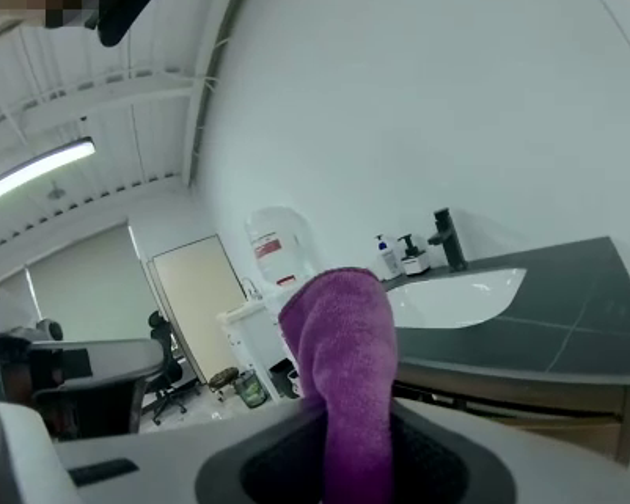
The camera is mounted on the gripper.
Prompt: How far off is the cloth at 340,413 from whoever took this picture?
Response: around 8.0 centimetres

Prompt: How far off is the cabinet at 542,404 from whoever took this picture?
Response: around 15.5 centimetres

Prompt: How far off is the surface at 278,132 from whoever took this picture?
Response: around 128.6 centimetres

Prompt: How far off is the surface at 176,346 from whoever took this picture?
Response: around 298.4 centimetres

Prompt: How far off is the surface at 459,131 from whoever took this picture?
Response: around 55.6 centimetres

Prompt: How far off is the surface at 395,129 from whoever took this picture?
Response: around 72.4 centimetres

